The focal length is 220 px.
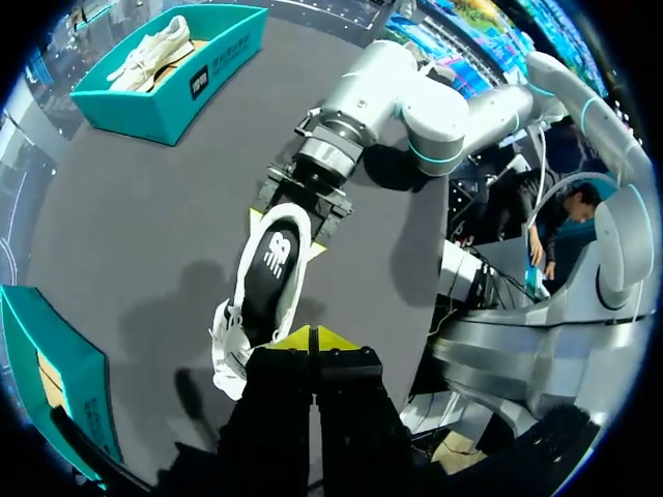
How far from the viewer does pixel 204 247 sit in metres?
0.31

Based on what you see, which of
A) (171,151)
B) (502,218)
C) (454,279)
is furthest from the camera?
(502,218)

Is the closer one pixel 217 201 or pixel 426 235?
pixel 217 201

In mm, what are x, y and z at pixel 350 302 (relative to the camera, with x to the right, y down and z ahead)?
(46, 95, 370)

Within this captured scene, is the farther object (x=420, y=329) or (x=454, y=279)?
(x=454, y=279)

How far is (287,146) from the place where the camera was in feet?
1.23

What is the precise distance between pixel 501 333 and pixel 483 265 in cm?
43.9

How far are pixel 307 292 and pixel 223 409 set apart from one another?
26.2cm

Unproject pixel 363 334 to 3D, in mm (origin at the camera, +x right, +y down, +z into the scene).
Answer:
(70, 156, 369)

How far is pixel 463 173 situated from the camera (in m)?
1.68

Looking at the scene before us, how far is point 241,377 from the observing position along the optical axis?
0.777 ft

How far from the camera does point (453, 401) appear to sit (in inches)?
26.97

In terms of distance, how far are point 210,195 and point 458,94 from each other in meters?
0.42

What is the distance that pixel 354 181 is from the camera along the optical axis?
408 millimetres

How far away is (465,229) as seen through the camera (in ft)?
4.70

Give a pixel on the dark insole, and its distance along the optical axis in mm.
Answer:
(271, 271), 297 mm

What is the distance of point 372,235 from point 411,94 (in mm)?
257

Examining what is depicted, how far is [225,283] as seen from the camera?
310 millimetres
